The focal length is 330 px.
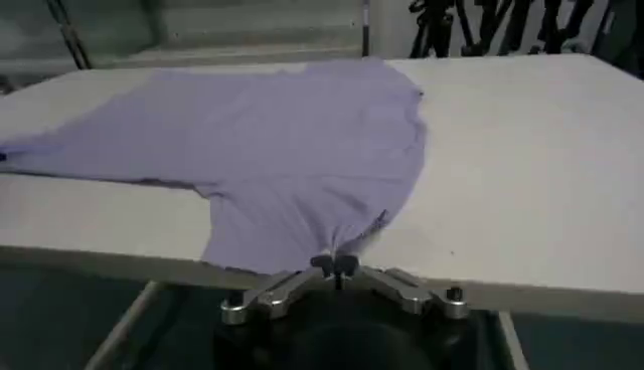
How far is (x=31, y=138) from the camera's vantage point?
49.7 cm

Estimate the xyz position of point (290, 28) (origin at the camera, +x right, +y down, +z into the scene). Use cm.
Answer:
(-15.1, -68.8, 140.4)

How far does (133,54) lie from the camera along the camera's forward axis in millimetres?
1307

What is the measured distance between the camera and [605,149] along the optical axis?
1.192ft

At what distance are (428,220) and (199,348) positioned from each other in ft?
3.06

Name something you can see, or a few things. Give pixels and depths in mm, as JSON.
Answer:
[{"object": "worktop", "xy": [533, 180], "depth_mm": 326}, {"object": "T-shirt", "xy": [303, 141], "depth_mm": 425}]

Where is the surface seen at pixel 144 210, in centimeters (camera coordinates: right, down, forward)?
(-18.3, 2.0, 33.4)

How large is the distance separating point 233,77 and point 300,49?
21.14 inches

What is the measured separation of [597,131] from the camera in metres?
0.40

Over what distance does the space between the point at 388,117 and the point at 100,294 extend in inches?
46.40

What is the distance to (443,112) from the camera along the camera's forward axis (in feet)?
1.55

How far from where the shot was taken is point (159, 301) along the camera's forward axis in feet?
3.62

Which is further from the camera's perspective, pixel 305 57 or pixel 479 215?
pixel 305 57

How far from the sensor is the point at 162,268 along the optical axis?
284 mm

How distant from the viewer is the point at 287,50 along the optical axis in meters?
1.11

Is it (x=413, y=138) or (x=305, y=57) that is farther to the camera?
(x=305, y=57)

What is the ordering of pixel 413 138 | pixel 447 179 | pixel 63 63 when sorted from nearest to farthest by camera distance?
1. pixel 447 179
2. pixel 413 138
3. pixel 63 63

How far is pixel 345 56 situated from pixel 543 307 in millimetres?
980
